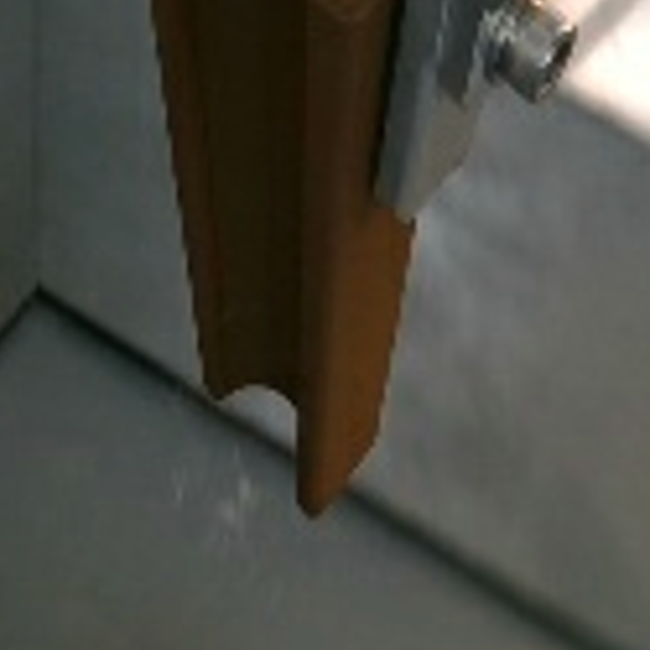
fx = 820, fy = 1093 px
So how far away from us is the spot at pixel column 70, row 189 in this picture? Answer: Close to 42.5 cm.
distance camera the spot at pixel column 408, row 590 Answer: About 40.5 cm from the camera.
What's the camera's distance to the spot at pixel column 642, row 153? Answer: Roughly 46.5 cm from the viewpoint.
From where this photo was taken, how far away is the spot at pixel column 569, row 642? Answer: 42.7 cm or so.
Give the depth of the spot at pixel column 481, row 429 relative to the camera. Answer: Somewhere near 42.9 cm.
